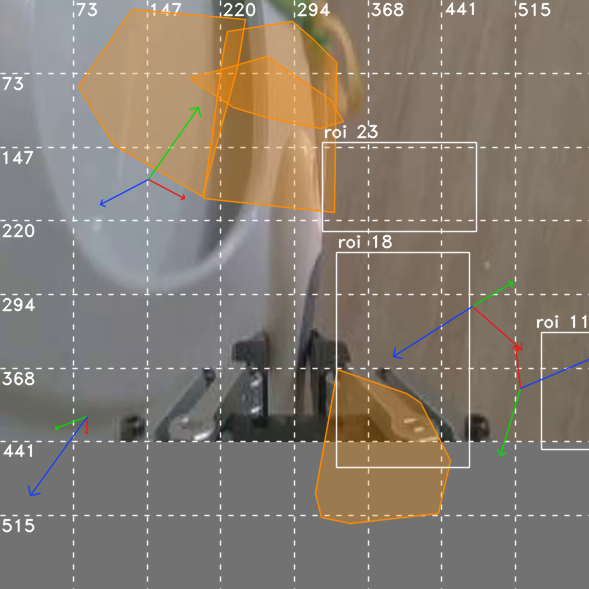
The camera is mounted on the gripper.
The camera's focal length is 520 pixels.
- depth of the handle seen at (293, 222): 21 centimeters
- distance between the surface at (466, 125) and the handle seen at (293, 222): 62 centimeters
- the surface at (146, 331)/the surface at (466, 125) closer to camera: the surface at (146, 331)
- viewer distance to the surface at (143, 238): 40 centimeters
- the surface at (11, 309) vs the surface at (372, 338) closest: the surface at (11, 309)
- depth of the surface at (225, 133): 46 centimeters
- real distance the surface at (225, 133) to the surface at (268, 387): 30 centimeters
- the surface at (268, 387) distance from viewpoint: 19 centimeters
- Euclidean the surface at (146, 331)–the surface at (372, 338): 47 centimeters
